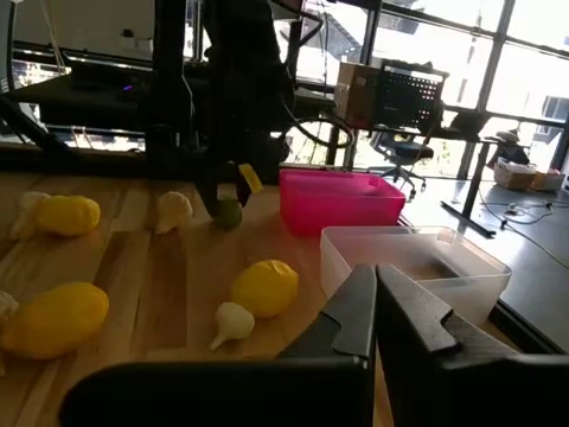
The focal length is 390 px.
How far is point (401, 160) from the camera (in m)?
3.674
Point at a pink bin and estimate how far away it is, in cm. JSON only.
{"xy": [330, 199], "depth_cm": 55.1}
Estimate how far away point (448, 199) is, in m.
3.882
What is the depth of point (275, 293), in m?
0.362
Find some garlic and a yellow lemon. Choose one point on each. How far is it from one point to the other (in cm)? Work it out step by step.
Garlic: at (235, 319), depth ≈ 32.9 cm
Yellow lemon: at (66, 212), depth ≈ 43.8 cm
Offset in the image plane ≈ 24.2 cm
Depth offset = 43.8 − 32.9 = 10.9 cm
Distance = √(offset in the image plane² + depth offset²) = √(24.2² + 10.9²) = 26.5 cm
